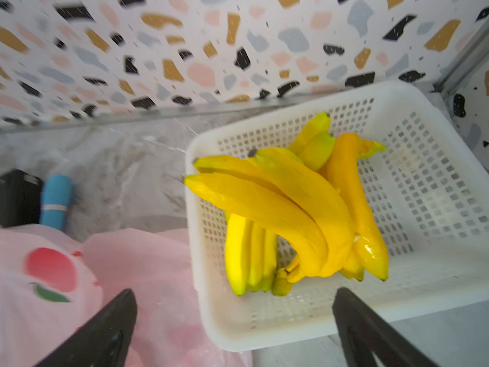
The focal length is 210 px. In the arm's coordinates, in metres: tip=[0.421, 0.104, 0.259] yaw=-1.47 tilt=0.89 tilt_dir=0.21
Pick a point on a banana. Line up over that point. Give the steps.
Banana: pixel (237, 246)
Spot straight below the gripper: (256, 287)
Error right in the picture ≈ -0.021 m
Error up in the picture ≈ 0.044 m
Picture right, in the arm's axes = (cos(yaw), sin(yaw)) = (cos(-1.47), sin(-1.47)) = (0.101, -0.995)
Picture up, in the arm's axes = (-sin(yaw), cos(yaw)) = (0.995, 0.101)
Move = error right * picture right + error up * picture up = -0.021 * (0.101, -0.995) + 0.044 * (0.995, 0.101) = (0.042, 0.025) m
Goal = tip + move = (0.421, 0.104) + (0.042, 0.025) = (0.463, 0.129) m
Length of the move = sqrt(0.042^2 + 0.025^2) = 0.049 m
Already lined up (within 0.02 m)? 0.049 >= 0.02, so no
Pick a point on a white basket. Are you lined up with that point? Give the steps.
White basket: pixel (461, 247)
Spot straight below the gripper: (256, 287)
Error right in the picture ≈ 0.242 m
Error up in the picture ≈ 0.042 m
Picture right, in the arm's axes = (cos(yaw), sin(yaw)) = (cos(-1.47), sin(-1.47)) = (0.101, -0.995)
Picture up, in the arm's axes = (-sin(yaw), cos(yaw)) = (0.995, 0.101)
Move = error right * picture right + error up * picture up = 0.242 * (0.101, -0.995) + 0.042 * (0.995, 0.101) = (0.066, -0.237) m
Goal = tip + move = (0.421, 0.104) + (0.066, -0.237) = (0.487, -0.133) m
Length of the move = sqrt(0.066^2 + (-0.237)^2) = 0.246 m
Lined up (within 0.02 m)? 0.246 >= 0.02, so no
